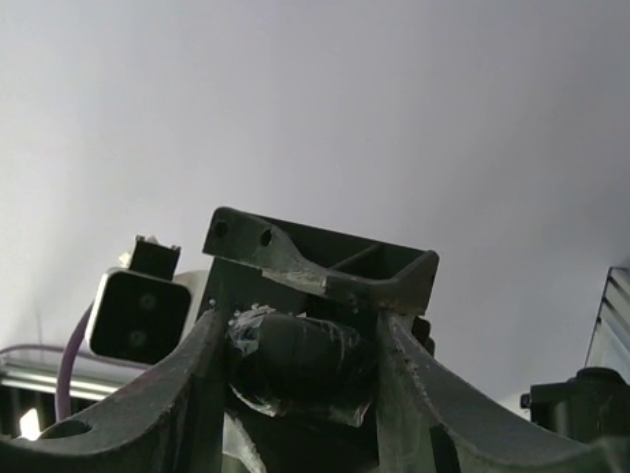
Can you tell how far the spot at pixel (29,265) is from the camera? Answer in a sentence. The spot at pixel (29,265) lies at roughly 83.0cm from the camera.
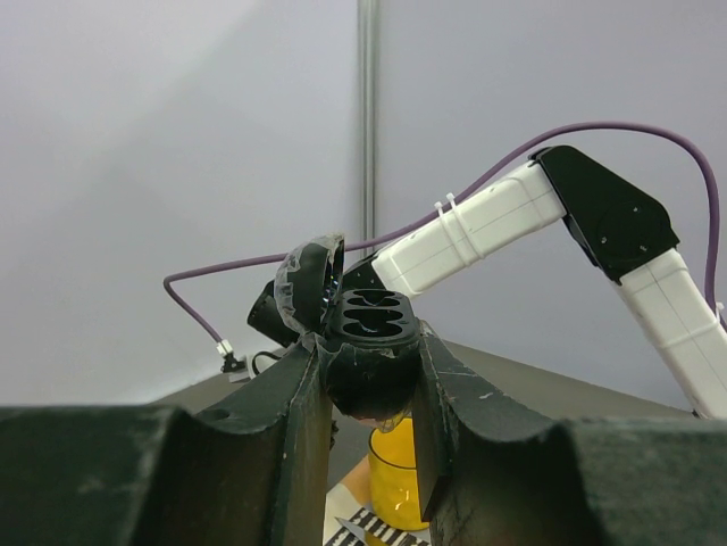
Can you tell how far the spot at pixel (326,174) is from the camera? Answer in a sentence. The spot at pixel (326,174) lies at roughly 96.9cm from the camera.
